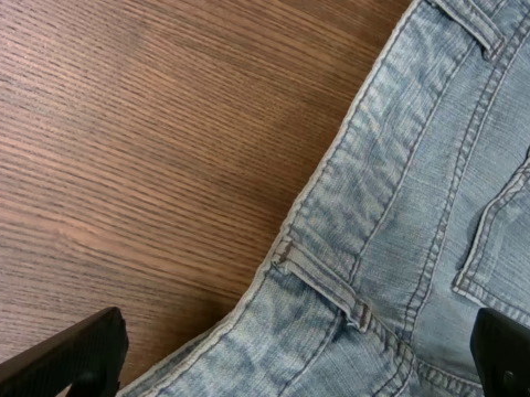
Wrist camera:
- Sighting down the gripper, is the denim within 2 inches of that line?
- no
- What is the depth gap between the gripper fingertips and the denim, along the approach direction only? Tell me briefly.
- Close to 4.5 inches.
